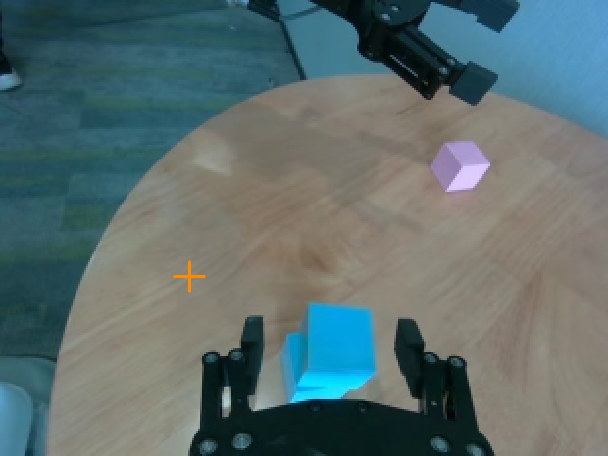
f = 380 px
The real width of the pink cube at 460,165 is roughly 1.7 inches.
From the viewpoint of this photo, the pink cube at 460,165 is 12.0 inches away.
